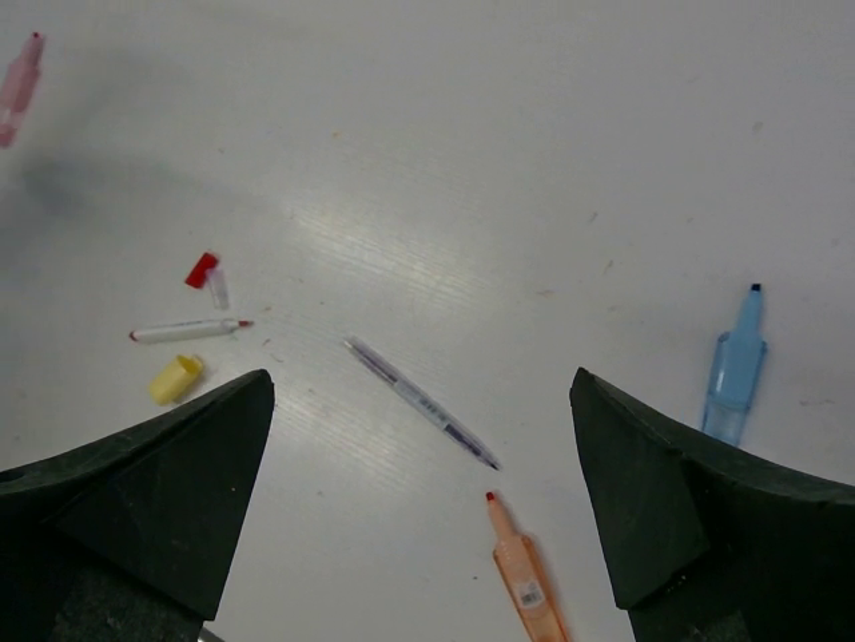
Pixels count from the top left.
To give the orange pen at x=515, y=554 more sideways clearance from the yellow cap at x=177, y=377, which way should the orange pen at x=515, y=554 be slid in the image, right or left?
=> Right.
If a tool sweeps the orange pen at x=515, y=554 leftward in the camera image, does the orange pen at x=515, y=554 get closer to the yellow cap at x=177, y=377?
=> Yes.
Would pushing the thin grey pen at x=408, y=391 away from the blue pen at x=740, y=348 send it rightward in this image?
=> No.
Someone named the side of the thin grey pen at x=408, y=391 that the blue pen at x=740, y=348 is on and got it wrong. Which side did they name, right or left?
=> Left.
